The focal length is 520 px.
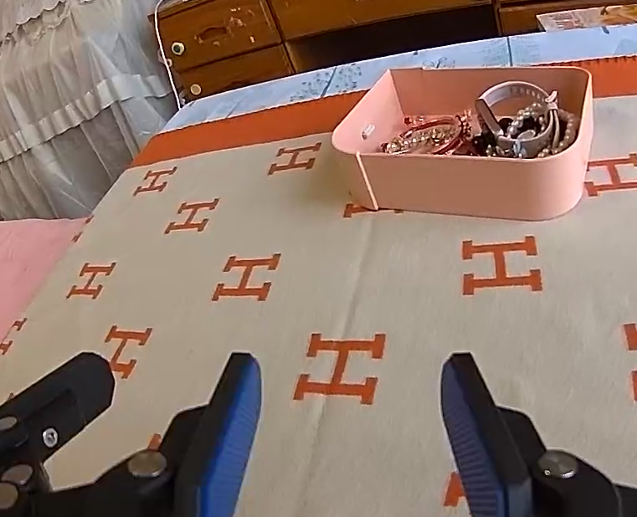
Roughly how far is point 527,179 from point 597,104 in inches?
6.20

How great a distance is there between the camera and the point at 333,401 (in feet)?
0.85

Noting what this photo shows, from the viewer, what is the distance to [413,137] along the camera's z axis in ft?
1.31

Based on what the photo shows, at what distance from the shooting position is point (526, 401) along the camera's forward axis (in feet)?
0.72

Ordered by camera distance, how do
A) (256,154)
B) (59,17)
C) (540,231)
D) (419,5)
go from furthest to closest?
(59,17)
(419,5)
(256,154)
(540,231)

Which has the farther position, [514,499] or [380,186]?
[380,186]

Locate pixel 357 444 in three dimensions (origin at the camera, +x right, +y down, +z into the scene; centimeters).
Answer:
(1.8, 9.1, 23.7)

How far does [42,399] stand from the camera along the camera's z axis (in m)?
0.12

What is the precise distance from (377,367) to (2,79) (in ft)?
5.49

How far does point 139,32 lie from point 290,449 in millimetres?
1357

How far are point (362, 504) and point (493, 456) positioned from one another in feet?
0.51

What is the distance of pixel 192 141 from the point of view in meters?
0.58

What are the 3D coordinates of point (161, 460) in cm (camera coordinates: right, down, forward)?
(-2.7, 3.5, 8.1)

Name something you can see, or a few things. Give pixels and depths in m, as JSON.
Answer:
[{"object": "pink rounded plastic tray", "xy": [469, 184], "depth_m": 0.307}]

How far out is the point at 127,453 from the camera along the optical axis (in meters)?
0.28

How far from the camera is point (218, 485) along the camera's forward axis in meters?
0.08

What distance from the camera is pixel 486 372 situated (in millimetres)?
240

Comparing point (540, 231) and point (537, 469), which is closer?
point (537, 469)
